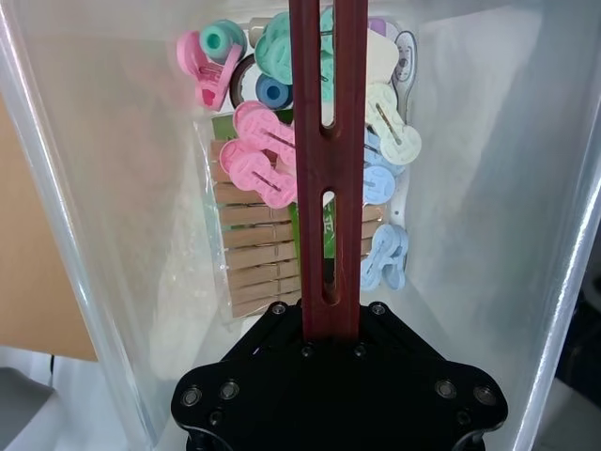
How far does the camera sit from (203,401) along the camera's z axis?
0.357 feet

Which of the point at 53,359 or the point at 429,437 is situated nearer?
the point at 429,437

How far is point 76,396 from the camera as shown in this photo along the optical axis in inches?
25.37

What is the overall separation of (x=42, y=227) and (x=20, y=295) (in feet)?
0.33

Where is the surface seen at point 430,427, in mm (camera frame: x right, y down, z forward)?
(36, 55, 100)

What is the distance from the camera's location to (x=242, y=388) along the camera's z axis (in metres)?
0.11

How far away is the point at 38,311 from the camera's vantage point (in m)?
0.46

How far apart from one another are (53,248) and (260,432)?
43.9 cm

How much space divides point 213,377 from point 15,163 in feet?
1.37

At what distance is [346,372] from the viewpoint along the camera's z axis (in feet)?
0.38

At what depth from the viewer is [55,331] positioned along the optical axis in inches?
18.57

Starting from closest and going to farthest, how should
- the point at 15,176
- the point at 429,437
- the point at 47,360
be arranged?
1. the point at 429,437
2. the point at 15,176
3. the point at 47,360

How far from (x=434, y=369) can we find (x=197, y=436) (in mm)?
74

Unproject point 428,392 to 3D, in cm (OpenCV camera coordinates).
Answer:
(3.9, 5.0, 10.9)

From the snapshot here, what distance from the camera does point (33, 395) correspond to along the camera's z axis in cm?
51.1

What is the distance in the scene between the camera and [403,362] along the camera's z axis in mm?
119

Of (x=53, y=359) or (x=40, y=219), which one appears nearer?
(x=40, y=219)

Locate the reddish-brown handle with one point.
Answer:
[327,141]
